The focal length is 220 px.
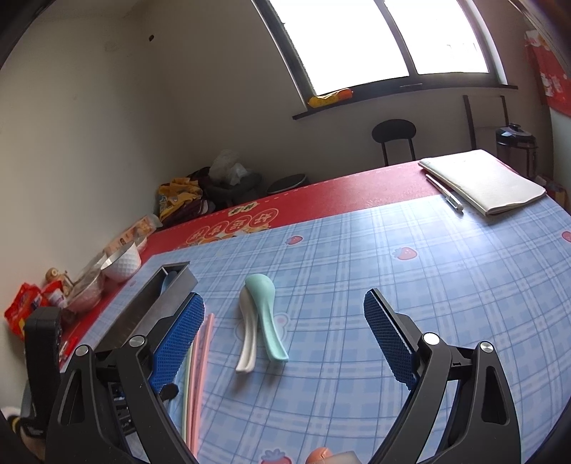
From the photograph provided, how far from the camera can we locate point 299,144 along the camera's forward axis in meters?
1.195

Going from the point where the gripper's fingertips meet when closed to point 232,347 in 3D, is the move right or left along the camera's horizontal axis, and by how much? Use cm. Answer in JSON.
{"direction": "left", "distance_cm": 5.5}

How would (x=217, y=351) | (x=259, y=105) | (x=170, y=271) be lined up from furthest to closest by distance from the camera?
(x=259, y=105), (x=170, y=271), (x=217, y=351)

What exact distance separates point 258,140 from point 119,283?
1.077m

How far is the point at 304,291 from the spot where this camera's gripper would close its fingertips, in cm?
13.0

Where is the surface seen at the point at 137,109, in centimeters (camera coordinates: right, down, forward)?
(-89.4, -79.1, 97.4)

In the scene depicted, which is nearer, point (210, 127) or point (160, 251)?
point (160, 251)

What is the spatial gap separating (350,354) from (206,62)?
1.594 m

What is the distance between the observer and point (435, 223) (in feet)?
0.816

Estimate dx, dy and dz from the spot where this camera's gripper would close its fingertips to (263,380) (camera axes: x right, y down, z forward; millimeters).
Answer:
(-17, 93, 40)

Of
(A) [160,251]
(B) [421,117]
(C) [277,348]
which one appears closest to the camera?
(C) [277,348]

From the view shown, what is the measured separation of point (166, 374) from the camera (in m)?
0.067

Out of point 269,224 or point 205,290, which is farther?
point 269,224

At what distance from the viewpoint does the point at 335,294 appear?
0.750 feet

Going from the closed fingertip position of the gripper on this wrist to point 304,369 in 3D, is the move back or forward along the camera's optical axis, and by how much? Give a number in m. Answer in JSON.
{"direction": "forward", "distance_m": 0.037}

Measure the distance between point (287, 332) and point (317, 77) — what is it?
1.381 metres

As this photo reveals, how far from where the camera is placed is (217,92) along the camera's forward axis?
1132 mm

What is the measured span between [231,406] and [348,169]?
1249mm

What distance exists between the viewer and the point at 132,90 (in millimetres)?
924

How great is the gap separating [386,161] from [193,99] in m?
1.276

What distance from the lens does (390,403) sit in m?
0.110

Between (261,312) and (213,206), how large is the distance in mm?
972

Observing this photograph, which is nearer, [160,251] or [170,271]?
[170,271]

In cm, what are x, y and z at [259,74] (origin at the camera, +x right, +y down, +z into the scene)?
(-12.6, -94.5, 102.5)

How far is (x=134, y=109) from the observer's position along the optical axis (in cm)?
95.6

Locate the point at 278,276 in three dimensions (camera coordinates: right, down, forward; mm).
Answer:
(-5, 53, 299)

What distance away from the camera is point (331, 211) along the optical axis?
399 mm
